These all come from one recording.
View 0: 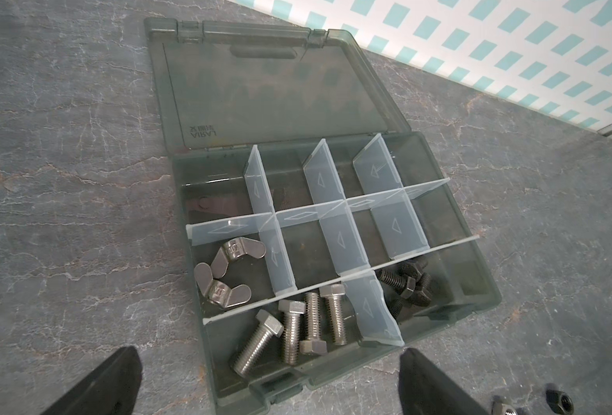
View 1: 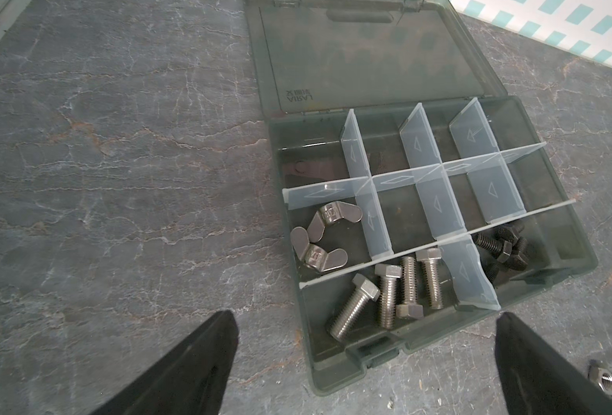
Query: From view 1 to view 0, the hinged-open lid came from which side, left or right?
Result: right
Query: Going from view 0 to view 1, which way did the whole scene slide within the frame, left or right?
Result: right
